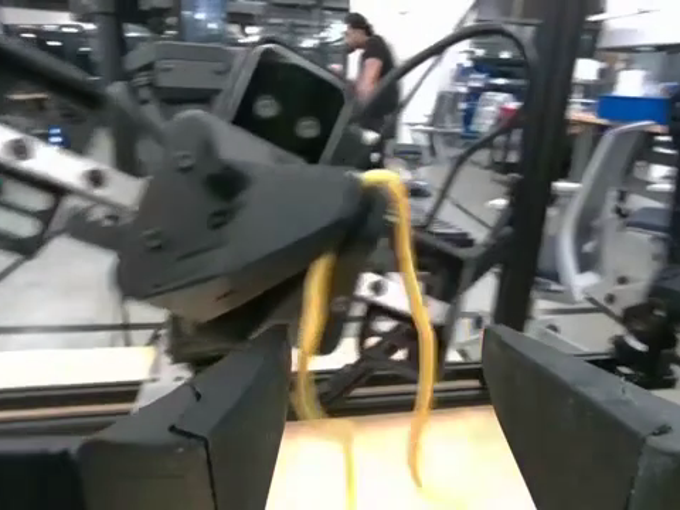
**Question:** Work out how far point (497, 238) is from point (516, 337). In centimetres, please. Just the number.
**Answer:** 44.1

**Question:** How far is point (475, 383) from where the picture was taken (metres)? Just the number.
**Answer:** 0.606

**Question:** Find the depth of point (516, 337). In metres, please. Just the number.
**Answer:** 0.095

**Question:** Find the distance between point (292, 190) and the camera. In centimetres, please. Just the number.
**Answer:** 10.6

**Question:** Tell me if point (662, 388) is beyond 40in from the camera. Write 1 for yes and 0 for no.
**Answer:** 0

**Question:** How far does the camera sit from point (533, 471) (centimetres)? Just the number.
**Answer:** 8.3

